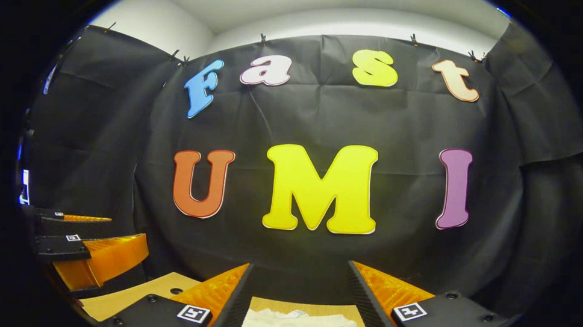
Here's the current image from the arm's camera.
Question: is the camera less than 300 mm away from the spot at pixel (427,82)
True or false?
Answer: False

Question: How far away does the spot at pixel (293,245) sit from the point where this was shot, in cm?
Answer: 54.8 cm

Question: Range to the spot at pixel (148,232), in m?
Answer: 0.696 m

